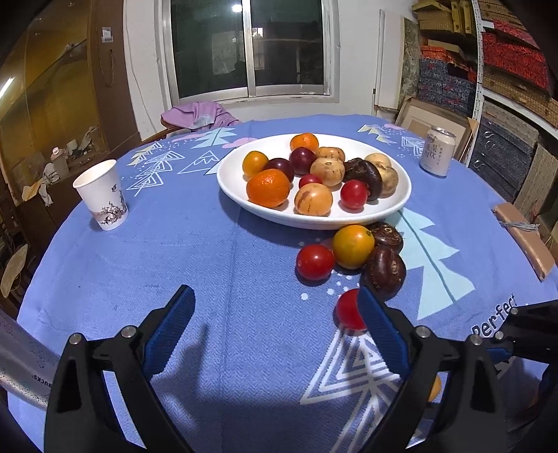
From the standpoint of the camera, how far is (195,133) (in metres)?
0.53

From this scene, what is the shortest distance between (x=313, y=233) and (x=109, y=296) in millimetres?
222

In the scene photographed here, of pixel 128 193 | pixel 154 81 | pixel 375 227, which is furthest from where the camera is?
pixel 154 81

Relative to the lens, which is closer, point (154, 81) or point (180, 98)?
point (154, 81)

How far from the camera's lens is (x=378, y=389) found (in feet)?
0.33

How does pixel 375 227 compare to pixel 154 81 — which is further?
pixel 154 81

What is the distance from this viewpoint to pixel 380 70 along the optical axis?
42.04 inches

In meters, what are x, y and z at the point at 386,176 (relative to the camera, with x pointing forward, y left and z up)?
(0.230, -0.134, 0.065)

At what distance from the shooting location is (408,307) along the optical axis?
146 millimetres

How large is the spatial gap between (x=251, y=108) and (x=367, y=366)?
4.763ft

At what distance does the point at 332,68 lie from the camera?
3.766 ft

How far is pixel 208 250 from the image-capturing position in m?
0.21

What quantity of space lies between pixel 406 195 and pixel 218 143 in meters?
0.39

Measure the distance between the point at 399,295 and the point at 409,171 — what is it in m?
0.28

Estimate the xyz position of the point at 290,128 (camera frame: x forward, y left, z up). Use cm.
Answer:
(49.4, -3.6, 25.2)

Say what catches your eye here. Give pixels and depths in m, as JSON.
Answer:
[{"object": "red tomato", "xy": [347, 310], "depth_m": 0.131}, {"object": "yellow-orange fruit", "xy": [353, 246], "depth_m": 0.164}]

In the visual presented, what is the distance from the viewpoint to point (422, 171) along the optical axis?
33.4 cm

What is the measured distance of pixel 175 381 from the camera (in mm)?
110
